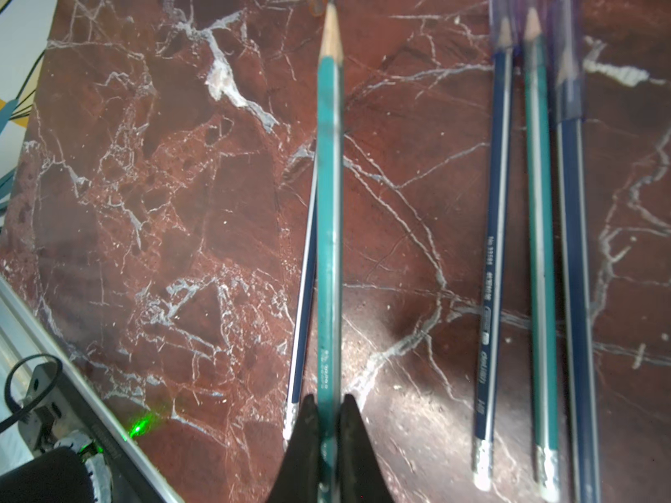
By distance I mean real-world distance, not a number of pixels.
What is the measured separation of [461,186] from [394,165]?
0.032 m

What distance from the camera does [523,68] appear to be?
12.0cm

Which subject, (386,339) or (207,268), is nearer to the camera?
(386,339)

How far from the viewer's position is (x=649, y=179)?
0.107 metres

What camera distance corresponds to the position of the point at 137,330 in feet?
0.686

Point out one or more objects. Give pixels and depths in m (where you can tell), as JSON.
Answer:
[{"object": "teal pencil", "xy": [330, 219]}, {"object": "dark blue pencil", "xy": [302, 283], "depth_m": 0.150}]

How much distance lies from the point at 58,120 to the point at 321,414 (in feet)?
1.106

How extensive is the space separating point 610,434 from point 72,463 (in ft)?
1.020

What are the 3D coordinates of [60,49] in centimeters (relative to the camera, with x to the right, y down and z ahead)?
(-25.2, -17.2, 24.8)

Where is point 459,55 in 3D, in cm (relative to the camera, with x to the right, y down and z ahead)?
(5.6, -8.3, 13.0)

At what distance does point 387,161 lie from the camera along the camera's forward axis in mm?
141

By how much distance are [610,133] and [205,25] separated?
0.229 m

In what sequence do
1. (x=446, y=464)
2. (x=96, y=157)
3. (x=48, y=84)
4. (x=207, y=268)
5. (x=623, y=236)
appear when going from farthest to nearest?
(x=48, y=84) > (x=96, y=157) > (x=207, y=268) > (x=446, y=464) > (x=623, y=236)

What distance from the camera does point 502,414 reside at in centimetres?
12.4

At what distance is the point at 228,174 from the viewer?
0.584 ft

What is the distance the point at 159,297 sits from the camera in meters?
0.201

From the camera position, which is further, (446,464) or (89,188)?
(89,188)

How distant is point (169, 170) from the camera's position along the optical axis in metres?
0.197
